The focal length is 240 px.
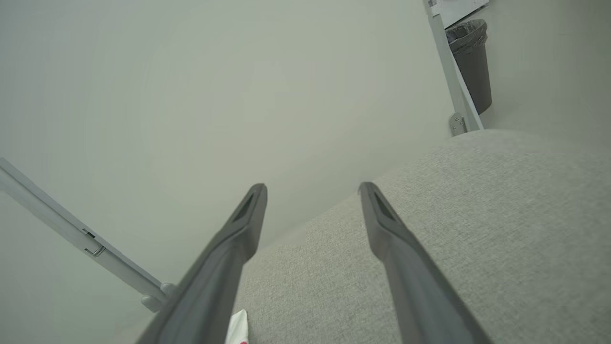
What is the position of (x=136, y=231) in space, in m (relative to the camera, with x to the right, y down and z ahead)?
(-0.420, 0.150, 0.580)

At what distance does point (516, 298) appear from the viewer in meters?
0.143

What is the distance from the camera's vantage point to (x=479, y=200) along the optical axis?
0.216 metres

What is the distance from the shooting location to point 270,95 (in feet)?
1.590

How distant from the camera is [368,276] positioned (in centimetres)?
20.4

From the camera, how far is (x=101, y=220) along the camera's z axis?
549 mm

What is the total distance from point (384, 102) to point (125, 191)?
62.1 cm

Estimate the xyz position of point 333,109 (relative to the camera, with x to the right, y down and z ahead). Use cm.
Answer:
(6.3, -13.6, 51.4)

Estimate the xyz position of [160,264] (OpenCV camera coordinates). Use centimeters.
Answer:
(-39.3, 25.4, 63.4)

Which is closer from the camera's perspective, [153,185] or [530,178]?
[530,178]

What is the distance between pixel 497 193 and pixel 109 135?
64.4 cm

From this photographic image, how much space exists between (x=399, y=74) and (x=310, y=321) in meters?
0.492

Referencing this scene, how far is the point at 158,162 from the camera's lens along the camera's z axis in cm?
51.3

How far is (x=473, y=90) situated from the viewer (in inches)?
35.00

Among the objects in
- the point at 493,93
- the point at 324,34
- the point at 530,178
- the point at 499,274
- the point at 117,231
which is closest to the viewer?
the point at 499,274

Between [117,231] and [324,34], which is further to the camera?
[117,231]

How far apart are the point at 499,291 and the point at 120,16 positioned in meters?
0.619

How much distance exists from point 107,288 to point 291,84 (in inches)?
29.48

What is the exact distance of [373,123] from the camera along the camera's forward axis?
541mm

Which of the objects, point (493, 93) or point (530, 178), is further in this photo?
point (493, 93)

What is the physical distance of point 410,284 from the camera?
0.064 metres

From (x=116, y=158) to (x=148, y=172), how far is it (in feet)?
0.222

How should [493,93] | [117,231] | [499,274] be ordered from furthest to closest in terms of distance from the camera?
[493,93] → [117,231] → [499,274]
